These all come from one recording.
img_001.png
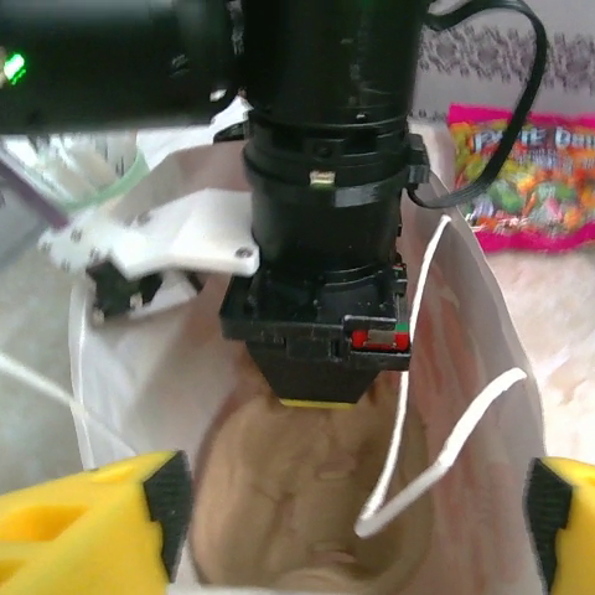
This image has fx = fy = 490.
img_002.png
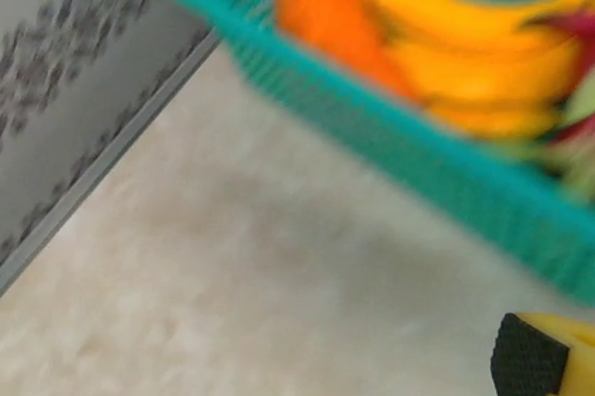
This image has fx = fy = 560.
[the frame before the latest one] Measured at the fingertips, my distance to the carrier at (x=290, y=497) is 6.3in.
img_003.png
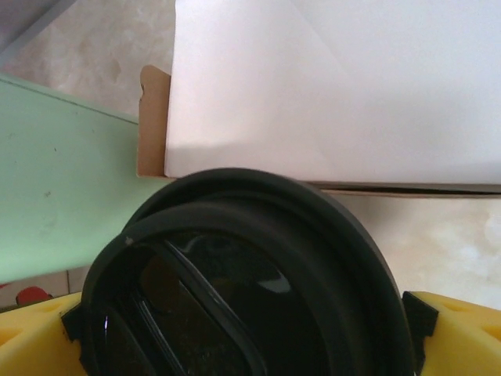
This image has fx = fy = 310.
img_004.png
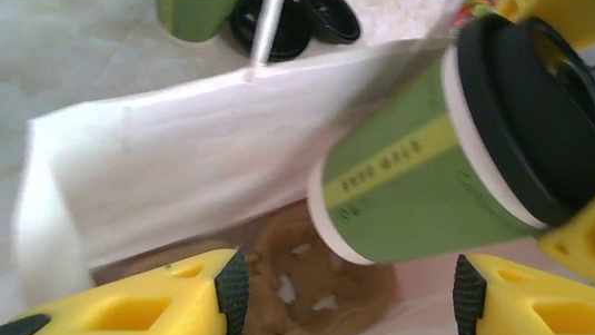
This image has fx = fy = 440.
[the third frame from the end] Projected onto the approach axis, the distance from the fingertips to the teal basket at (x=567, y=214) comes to 4.4in.
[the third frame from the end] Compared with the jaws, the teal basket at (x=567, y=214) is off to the right.
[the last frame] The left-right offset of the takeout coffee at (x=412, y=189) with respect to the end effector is 0.9in to the right.
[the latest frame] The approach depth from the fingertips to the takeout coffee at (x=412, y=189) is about 2.5in.
